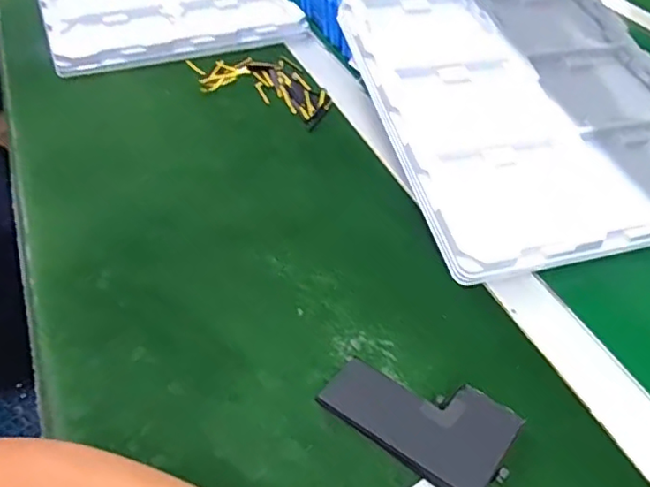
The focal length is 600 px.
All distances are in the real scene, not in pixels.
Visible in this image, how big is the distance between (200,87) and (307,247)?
0.251 meters

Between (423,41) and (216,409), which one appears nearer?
(216,409)

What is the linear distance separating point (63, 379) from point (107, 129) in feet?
1.096

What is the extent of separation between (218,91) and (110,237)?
0.228m

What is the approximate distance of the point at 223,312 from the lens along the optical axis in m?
0.418

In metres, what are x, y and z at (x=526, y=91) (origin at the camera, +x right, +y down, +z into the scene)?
(0.182, -0.136, 0.535)

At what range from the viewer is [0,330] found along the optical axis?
66.5 centimetres

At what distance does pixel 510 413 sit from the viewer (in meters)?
0.348

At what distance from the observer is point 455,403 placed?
1.149 ft

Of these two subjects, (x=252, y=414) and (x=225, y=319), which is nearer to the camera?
(x=252, y=414)

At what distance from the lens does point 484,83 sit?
54.3 cm

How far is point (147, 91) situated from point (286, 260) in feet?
1.048

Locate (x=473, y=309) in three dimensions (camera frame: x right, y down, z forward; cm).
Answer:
(10.6, 4.7, 41.9)

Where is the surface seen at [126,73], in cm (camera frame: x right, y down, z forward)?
(-21.0, -18.0, 66.6)

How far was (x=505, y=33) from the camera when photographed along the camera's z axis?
58.9 cm

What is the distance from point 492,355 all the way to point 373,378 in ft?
0.276

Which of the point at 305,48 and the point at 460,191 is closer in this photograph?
the point at 460,191

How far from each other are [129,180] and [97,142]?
104 mm

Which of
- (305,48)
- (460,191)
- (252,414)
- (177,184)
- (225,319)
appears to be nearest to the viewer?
(252,414)

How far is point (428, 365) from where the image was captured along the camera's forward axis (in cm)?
38.5

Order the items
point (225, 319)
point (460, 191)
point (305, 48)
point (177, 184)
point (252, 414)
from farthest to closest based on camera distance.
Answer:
point (305, 48) → point (177, 184) → point (460, 191) → point (225, 319) → point (252, 414)

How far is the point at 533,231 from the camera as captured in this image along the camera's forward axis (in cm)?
44.0

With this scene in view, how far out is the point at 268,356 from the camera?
38.8 centimetres
